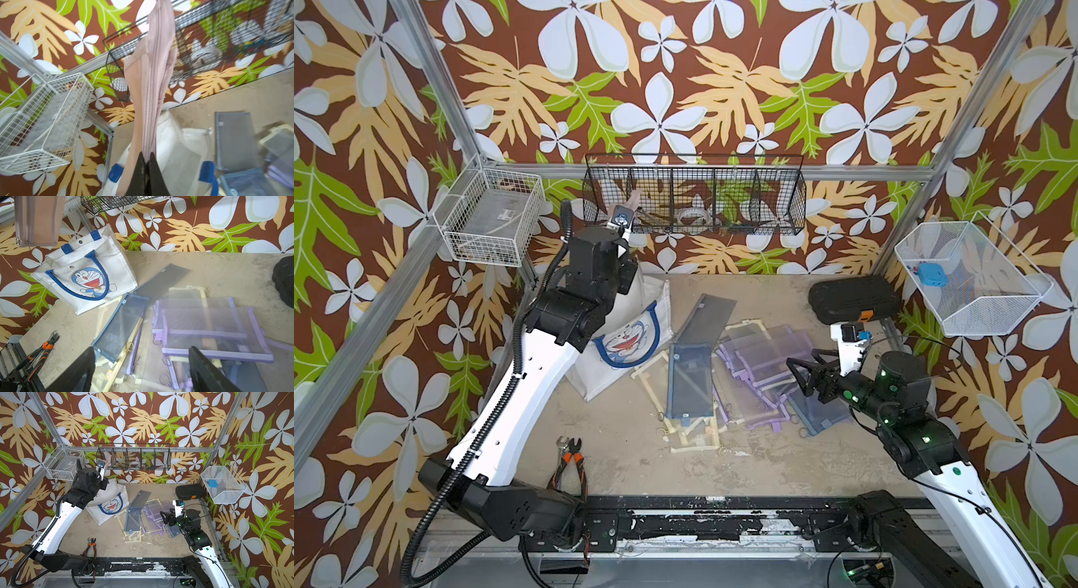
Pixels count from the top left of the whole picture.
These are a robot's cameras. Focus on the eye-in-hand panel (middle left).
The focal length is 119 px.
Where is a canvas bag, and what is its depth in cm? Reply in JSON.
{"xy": [118, 262], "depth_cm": 45.3}
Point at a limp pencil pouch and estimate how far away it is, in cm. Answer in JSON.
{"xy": [40, 213], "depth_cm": 32.1}
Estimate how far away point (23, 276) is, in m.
0.598
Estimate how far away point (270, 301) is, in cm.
33.2
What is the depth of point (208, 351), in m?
0.271
